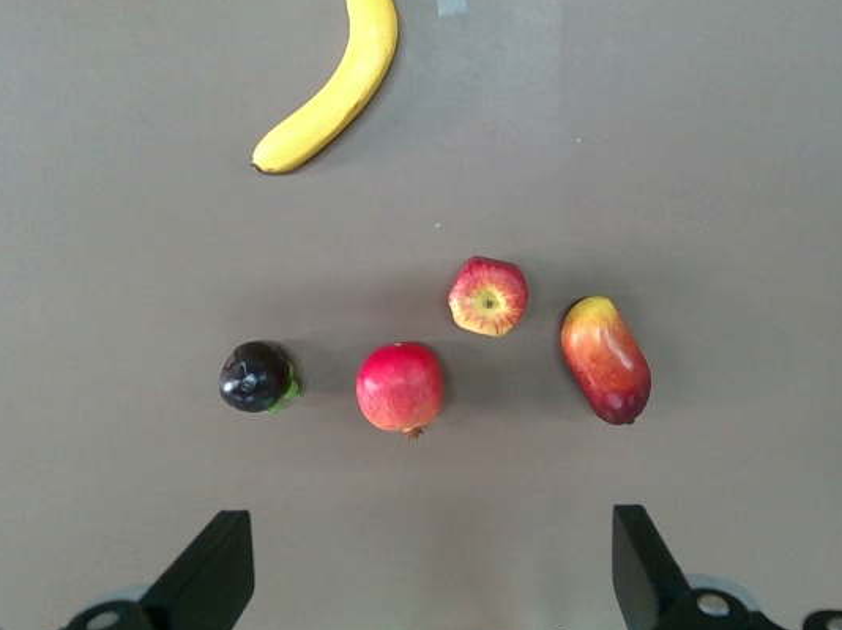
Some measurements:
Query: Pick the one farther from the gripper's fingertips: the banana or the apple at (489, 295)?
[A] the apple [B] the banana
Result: [B] the banana
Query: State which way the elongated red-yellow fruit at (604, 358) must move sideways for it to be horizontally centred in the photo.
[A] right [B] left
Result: [B] left
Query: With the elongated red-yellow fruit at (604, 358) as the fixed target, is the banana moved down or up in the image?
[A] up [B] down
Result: [B] down
